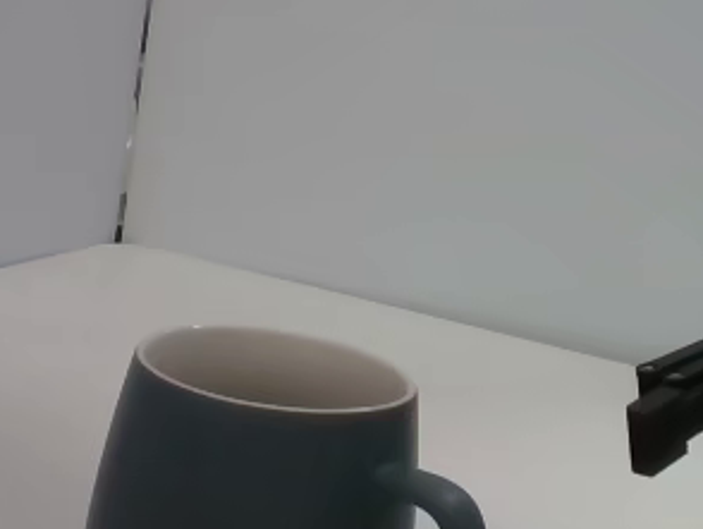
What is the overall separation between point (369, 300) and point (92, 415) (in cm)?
31.5

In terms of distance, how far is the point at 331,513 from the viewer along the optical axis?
0.389m

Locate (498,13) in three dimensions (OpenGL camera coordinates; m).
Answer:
(0.086, 0.148, -0.852)

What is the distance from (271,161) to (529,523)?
402 mm

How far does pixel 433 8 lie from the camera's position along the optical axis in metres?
0.866

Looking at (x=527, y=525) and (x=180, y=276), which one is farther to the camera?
(x=180, y=276)

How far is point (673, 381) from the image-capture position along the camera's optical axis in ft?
1.251

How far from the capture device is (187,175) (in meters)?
0.938

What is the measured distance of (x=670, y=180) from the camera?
0.829 meters

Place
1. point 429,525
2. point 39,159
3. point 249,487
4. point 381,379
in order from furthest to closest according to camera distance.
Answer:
1. point 39,159
2. point 429,525
3. point 381,379
4. point 249,487

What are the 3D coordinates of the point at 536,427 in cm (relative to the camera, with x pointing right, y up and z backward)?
(8.9, -7.8, -69.5)

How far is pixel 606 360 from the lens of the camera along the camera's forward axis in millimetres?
846

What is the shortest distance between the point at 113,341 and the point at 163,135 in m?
0.244

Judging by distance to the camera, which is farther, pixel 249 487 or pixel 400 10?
pixel 400 10

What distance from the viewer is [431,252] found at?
0.885m

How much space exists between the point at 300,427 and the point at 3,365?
0.317 m

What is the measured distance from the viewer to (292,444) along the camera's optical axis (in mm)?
382

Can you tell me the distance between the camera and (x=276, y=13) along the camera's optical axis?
0.902 metres

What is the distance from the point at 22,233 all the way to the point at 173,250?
12.7cm

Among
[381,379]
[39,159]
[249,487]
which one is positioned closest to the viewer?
[249,487]

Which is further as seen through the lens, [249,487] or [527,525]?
[527,525]

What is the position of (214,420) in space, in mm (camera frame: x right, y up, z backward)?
(-36, -40, -381)

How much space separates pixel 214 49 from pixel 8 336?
28.2cm
